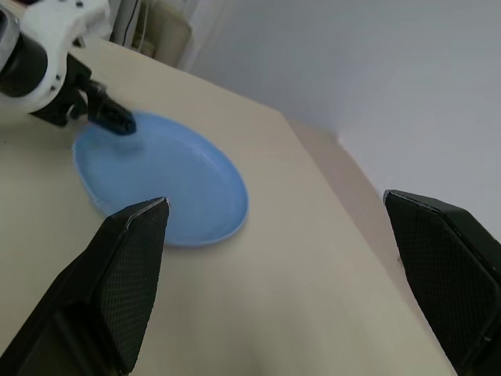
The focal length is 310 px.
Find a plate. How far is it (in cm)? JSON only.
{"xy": [207, 186], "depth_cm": 38.7}
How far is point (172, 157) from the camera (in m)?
0.392
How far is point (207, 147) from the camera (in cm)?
42.7
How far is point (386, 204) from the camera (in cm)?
9.9
